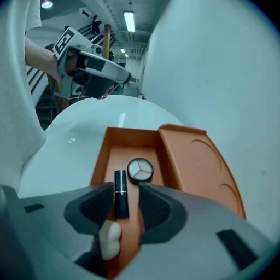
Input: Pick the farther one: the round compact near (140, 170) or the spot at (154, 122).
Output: the spot at (154, 122)
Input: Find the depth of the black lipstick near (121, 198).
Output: 104 mm
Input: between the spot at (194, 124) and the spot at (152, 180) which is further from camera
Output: the spot at (194, 124)
